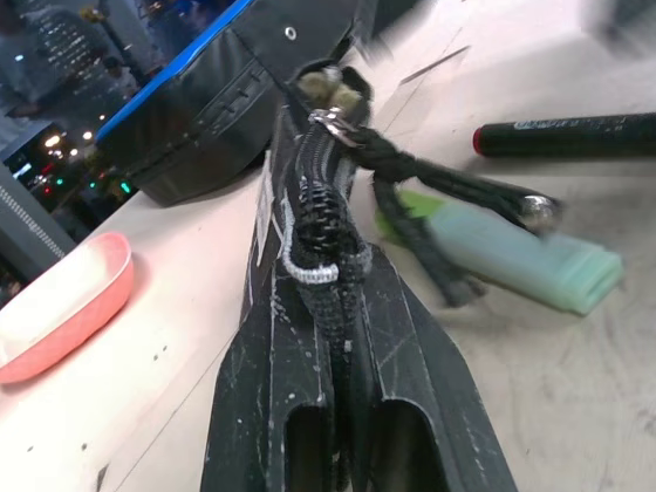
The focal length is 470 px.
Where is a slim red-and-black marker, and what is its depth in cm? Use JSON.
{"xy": [567, 135], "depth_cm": 21.7}
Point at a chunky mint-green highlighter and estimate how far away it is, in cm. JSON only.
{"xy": [516, 253], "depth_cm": 17.4}
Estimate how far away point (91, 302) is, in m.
0.33
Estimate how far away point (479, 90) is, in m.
0.33
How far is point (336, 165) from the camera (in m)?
0.10
